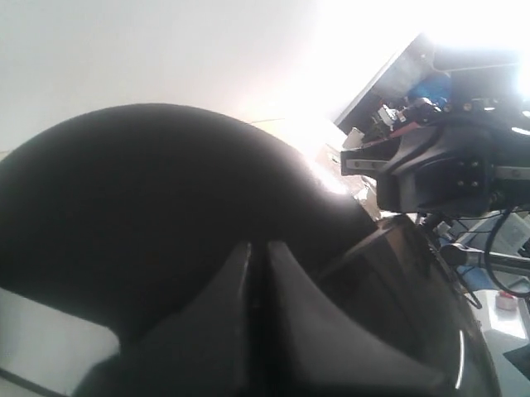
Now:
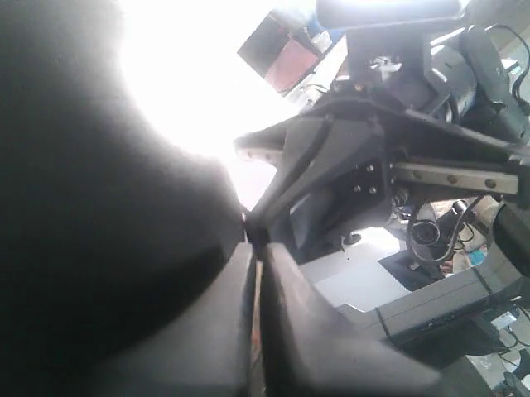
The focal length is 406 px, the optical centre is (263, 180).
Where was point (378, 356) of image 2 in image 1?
on the gripper
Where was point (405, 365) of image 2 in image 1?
on the gripper
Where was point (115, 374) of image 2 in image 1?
on the gripper
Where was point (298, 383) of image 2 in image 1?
on the gripper
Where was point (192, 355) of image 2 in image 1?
on the gripper
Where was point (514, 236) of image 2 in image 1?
out of view
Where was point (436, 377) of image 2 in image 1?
on the gripper
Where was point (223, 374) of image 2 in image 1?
on the gripper
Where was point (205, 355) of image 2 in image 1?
on the gripper
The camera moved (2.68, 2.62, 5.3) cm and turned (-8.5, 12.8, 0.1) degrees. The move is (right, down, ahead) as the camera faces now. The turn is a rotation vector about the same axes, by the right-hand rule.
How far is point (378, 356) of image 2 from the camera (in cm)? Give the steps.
Same point in image 1: it moves with the camera, so can't triangulate
Depth ≈ 6.1 cm
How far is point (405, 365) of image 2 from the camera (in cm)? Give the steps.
Same point in image 1: it moves with the camera, so can't triangulate
Depth ≈ 5.8 cm
